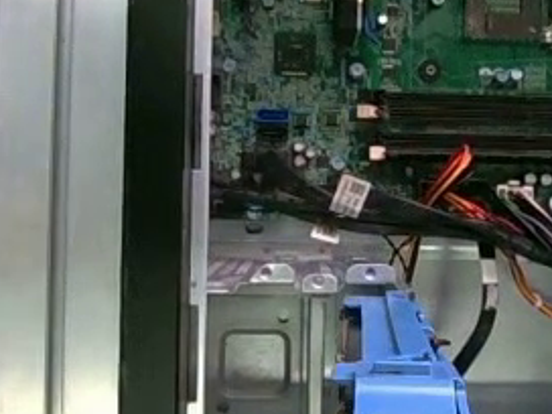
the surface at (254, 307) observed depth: 0.43 m
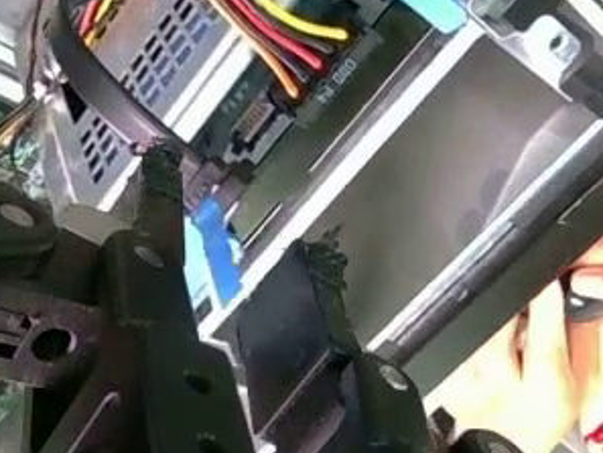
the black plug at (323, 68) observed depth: 0.17 m
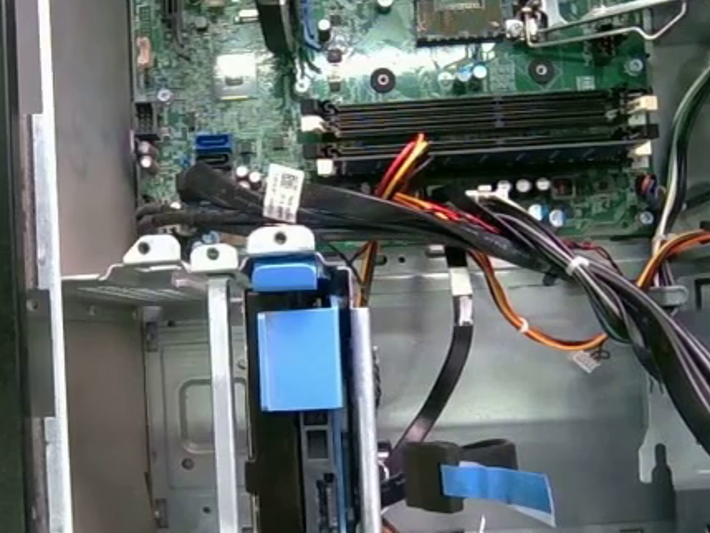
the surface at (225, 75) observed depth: 0.32 m
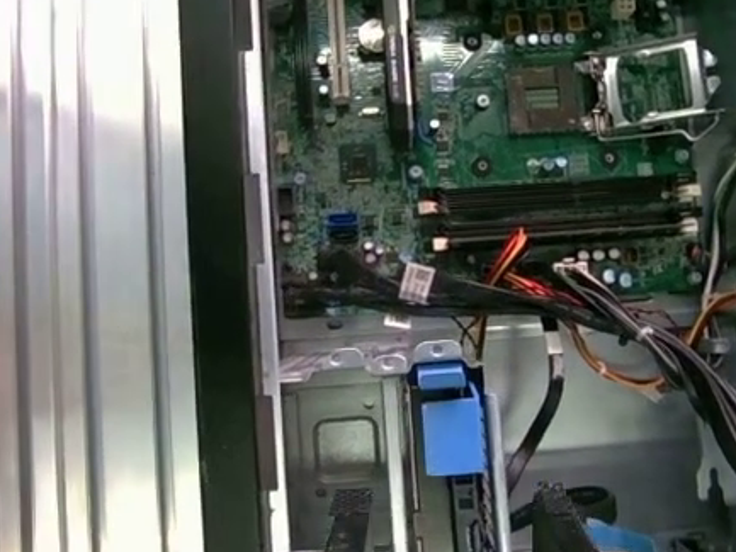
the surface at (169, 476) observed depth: 0.40 m
